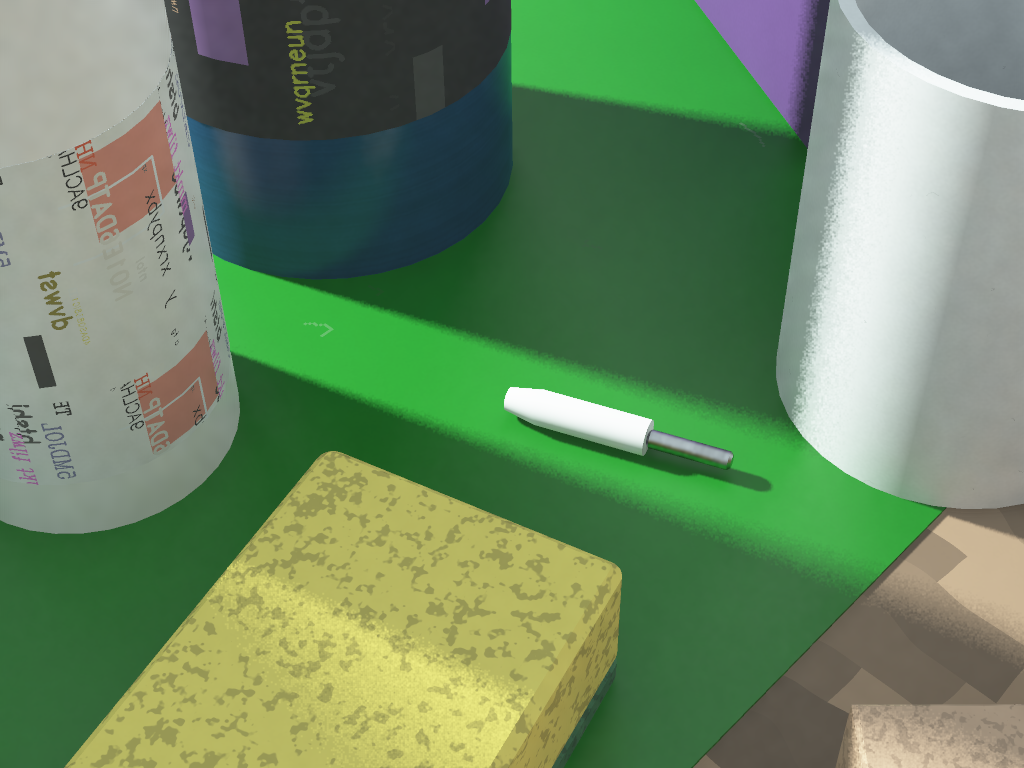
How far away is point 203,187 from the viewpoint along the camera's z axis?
0.37 meters

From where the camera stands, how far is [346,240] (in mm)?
367

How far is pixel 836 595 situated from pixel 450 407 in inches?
3.57

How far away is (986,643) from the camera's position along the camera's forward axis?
0.994ft

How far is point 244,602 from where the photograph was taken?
270mm

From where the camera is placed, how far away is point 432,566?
275 mm

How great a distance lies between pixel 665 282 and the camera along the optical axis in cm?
37.3

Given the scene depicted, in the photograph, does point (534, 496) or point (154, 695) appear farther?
point (534, 496)

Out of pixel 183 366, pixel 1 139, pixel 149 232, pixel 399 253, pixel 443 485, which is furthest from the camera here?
pixel 399 253

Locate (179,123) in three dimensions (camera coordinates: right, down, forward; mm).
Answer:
(-59, -46, 286)

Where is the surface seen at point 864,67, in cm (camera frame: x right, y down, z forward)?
(6.0, -5.4, 27.4)

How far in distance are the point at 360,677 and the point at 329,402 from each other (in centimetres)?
9.9

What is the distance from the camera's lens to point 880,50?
0.27m

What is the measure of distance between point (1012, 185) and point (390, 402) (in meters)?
0.14

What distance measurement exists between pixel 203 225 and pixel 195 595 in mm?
71

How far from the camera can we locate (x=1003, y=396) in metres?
0.30

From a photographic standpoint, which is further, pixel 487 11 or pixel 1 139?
pixel 487 11
